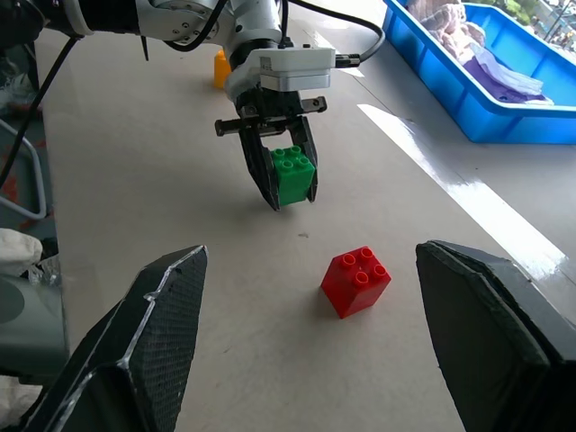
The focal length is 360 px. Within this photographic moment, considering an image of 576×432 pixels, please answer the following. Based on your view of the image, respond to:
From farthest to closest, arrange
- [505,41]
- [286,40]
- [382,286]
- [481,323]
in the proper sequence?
[505,41], [286,40], [382,286], [481,323]

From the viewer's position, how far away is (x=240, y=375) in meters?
0.218

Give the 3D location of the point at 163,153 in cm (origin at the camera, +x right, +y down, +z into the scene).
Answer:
(-11.2, -5.9, 33.1)

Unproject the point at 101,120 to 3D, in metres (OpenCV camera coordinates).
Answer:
(-0.178, -0.094, 0.345)

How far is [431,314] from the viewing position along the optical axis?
0.300 ft

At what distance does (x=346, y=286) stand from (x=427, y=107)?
364 mm

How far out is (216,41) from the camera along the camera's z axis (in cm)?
31.0

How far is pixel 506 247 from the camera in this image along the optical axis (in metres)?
0.338

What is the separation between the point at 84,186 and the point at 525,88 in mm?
592

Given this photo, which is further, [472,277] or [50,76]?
[50,76]

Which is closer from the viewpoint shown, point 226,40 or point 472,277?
point 472,277

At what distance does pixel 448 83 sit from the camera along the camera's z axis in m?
0.480

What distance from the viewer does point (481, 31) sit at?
22.94 inches

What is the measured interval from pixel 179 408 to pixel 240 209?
23.1 centimetres

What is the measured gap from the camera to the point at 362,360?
0.237 metres

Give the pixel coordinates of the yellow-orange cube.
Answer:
(220, 70)

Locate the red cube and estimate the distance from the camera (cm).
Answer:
[355,280], 21.9 cm

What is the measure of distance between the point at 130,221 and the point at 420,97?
0.430 m

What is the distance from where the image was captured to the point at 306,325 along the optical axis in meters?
0.248
